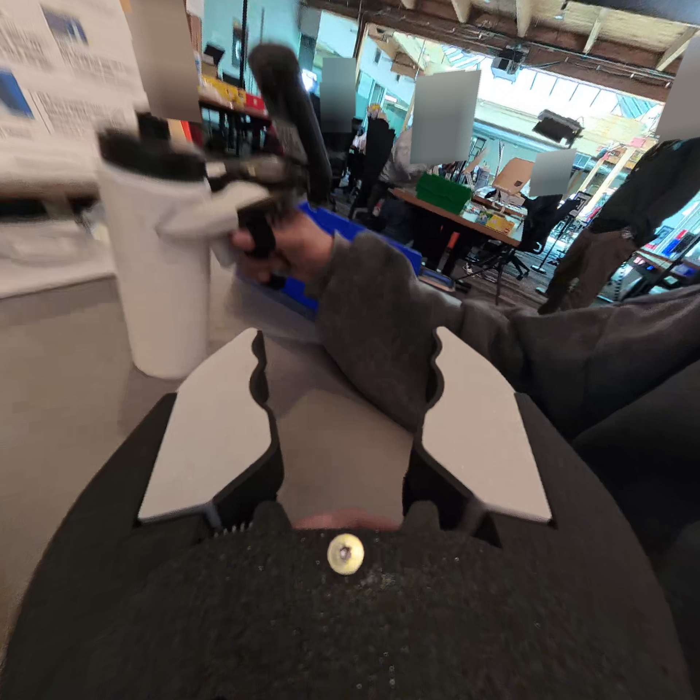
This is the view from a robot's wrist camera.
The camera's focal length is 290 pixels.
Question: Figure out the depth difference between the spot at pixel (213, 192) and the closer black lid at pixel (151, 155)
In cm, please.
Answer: Close to 8.4 centimetres.

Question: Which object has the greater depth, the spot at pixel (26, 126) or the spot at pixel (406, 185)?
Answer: That's the spot at pixel (406, 185).

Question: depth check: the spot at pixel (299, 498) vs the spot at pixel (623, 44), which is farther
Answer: Farther: the spot at pixel (623, 44)

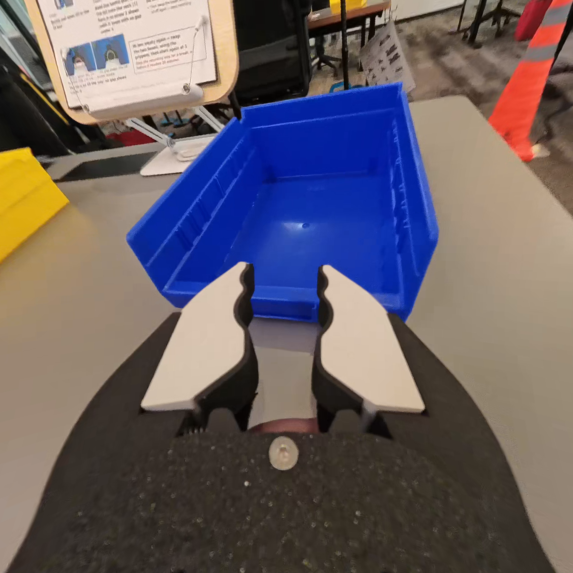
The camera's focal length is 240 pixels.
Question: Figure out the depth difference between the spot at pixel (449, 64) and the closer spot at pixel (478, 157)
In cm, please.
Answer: Close to 231.0 centimetres.

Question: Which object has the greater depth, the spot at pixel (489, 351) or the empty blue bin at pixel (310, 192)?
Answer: That's the empty blue bin at pixel (310, 192).

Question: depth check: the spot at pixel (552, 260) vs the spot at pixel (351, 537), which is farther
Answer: Farther: the spot at pixel (552, 260)

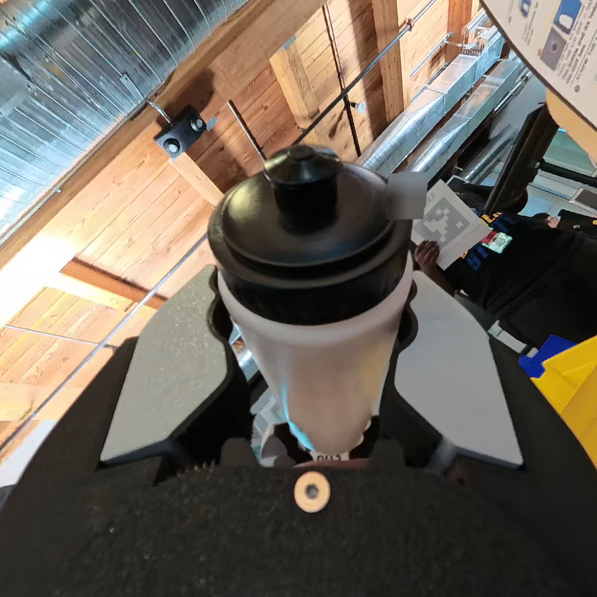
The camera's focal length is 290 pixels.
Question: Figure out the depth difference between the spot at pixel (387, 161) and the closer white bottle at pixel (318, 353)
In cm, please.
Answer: Close to 326.9 centimetres.

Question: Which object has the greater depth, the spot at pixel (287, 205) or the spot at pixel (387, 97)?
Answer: That's the spot at pixel (387, 97).

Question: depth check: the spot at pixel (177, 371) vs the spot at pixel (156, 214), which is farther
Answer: Farther: the spot at pixel (156, 214)

